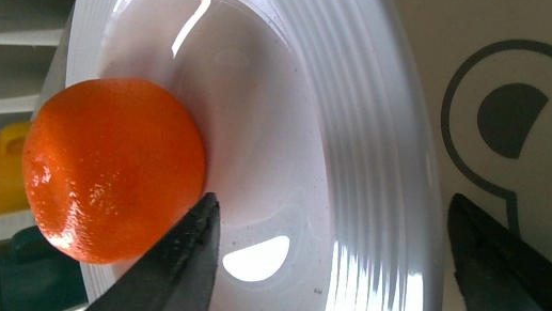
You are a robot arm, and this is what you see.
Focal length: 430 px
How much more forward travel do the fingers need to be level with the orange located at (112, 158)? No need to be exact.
4 centimeters
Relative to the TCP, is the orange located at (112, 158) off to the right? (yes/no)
No
